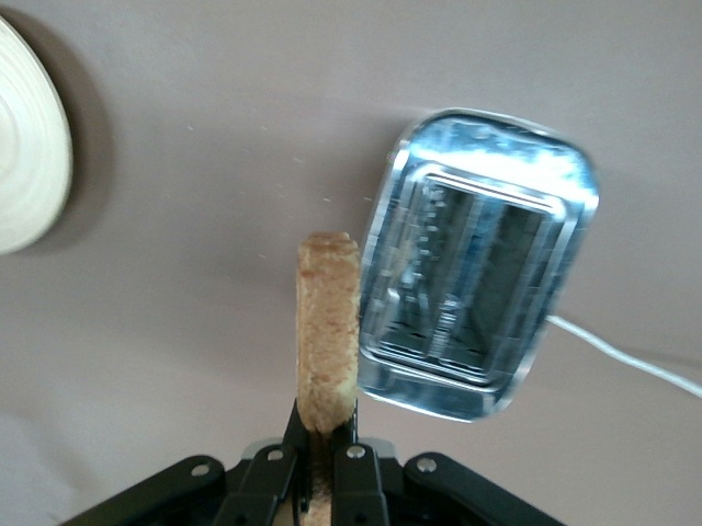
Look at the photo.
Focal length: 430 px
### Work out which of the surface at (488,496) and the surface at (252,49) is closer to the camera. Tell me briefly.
The surface at (488,496), by the look of it.

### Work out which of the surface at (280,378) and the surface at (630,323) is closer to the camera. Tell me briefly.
The surface at (630,323), by the look of it.

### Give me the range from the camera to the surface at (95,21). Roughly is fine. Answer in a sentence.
It's about 480 millimetres away.

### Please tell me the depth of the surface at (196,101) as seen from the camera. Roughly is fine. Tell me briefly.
Depth: 491 millimetres.

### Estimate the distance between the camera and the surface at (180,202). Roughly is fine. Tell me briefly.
About 527 millimetres from the camera.

